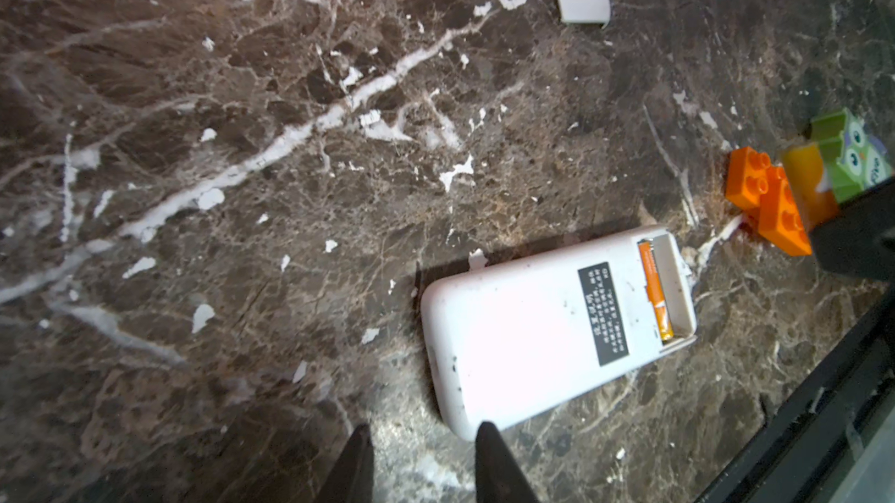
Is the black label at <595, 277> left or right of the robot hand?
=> Right for the black label at <595, 277>.
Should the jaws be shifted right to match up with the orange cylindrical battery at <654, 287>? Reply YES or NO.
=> YES
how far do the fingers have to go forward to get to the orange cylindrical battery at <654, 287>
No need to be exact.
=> 8 centimeters from the fingertips.
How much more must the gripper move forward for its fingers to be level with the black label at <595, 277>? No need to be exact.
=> 7 centimeters from the fingertips.
